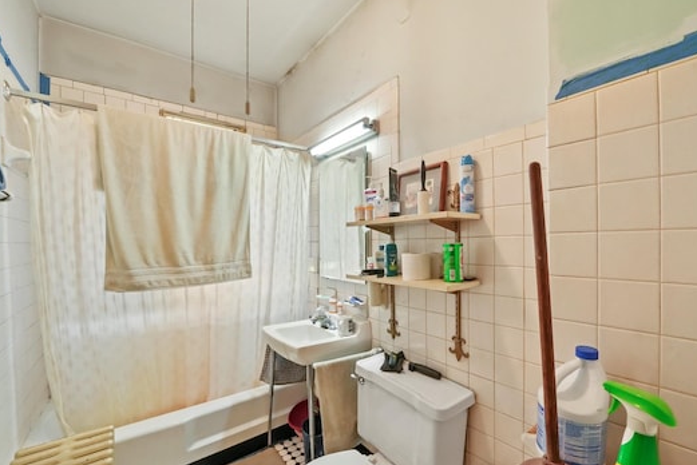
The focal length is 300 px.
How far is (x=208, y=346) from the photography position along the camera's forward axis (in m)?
2.02

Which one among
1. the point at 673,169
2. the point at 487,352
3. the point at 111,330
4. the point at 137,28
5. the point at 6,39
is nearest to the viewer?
the point at 673,169

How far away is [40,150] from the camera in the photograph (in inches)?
61.9

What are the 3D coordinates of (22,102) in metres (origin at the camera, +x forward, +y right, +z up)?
(1.53, -1.48, 0.59)

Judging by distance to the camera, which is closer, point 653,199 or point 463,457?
point 653,199

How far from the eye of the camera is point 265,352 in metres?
2.06

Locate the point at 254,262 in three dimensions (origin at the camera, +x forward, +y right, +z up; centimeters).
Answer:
(214, -63, -21)

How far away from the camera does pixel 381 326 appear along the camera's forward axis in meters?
1.63

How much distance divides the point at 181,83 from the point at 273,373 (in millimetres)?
2215

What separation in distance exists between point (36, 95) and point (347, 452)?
206 centimetres

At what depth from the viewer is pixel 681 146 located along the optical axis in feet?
2.07

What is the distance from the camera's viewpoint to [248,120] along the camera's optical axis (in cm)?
263

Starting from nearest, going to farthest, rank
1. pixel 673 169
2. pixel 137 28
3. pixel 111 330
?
pixel 673 169 → pixel 111 330 → pixel 137 28

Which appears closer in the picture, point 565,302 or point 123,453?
point 565,302

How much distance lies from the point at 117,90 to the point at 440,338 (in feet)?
8.56

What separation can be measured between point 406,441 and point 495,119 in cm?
131

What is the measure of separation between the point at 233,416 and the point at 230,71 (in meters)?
2.53

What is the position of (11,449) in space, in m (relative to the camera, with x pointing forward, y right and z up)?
(1.30, -1.33, -0.87)

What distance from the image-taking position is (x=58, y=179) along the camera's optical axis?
5.31 ft

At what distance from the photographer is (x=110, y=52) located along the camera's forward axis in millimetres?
2218

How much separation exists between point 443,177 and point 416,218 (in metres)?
0.23

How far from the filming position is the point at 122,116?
64.7 inches

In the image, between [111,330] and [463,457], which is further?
[111,330]
